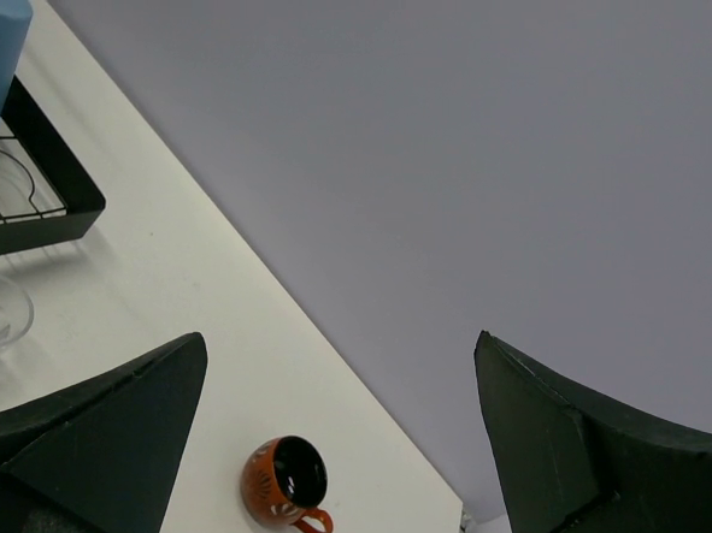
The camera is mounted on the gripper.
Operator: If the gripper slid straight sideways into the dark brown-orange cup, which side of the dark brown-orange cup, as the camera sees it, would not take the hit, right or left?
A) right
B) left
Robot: B
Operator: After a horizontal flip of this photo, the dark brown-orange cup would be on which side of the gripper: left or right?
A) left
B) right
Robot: B
